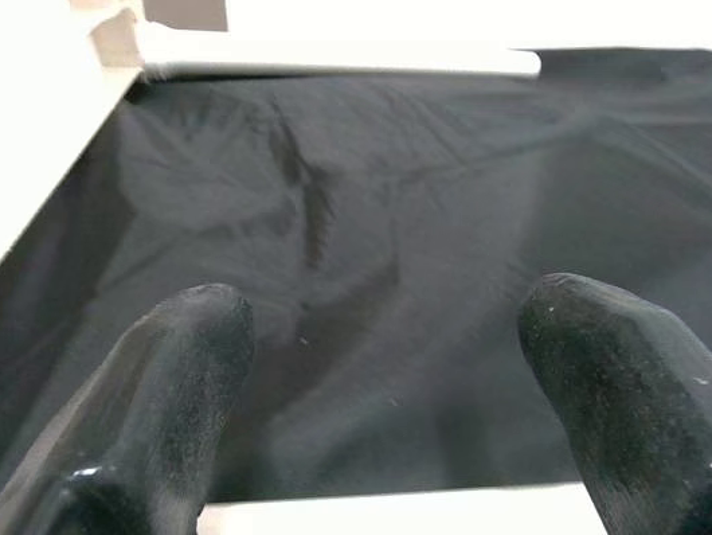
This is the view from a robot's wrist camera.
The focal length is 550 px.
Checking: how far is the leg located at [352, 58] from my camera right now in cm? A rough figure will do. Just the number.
49
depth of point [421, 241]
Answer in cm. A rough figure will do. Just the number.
26
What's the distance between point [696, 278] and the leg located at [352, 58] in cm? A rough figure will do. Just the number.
35
